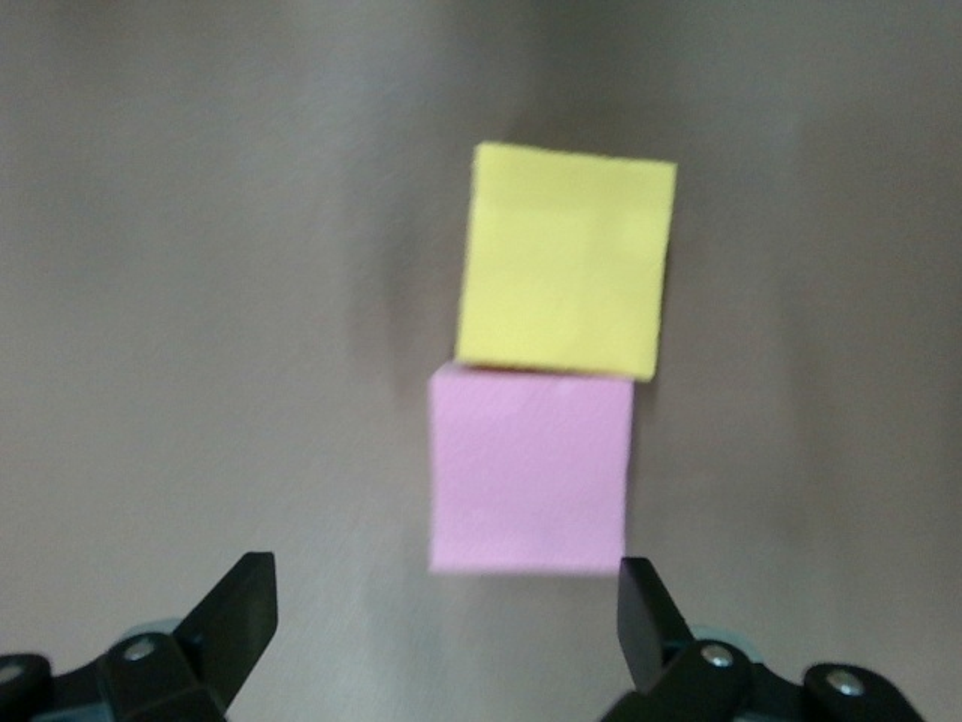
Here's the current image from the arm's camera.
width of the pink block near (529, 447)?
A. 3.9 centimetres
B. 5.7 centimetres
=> B. 5.7 centimetres
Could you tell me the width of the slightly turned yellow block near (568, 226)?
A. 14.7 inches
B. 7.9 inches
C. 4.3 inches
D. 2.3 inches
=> D. 2.3 inches
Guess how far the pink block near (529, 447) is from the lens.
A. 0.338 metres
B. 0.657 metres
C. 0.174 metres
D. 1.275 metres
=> C. 0.174 metres
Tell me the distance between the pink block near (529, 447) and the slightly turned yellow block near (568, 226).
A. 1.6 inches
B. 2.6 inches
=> B. 2.6 inches
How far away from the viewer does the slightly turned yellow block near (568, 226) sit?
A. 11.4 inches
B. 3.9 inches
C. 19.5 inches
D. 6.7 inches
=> D. 6.7 inches
